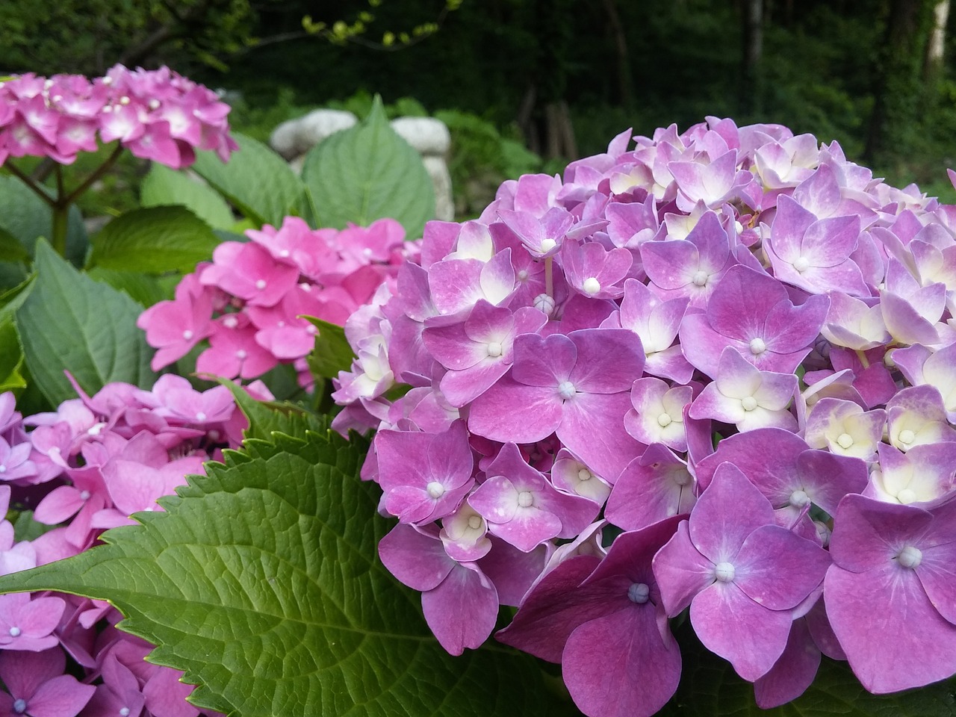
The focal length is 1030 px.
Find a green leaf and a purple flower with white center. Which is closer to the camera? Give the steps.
Green leaf: at (79, 331), depth ≈ 40.4 cm
Purple flower with white center: at (738, 573), depth ≈ 23.8 cm
Depths: 23.8 < 40.4
Answer: purple flower with white center
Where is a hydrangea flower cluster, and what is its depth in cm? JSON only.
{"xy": [272, 296], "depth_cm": 39.9}
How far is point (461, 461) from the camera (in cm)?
26.1
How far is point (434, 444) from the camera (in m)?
0.26
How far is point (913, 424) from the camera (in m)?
0.24
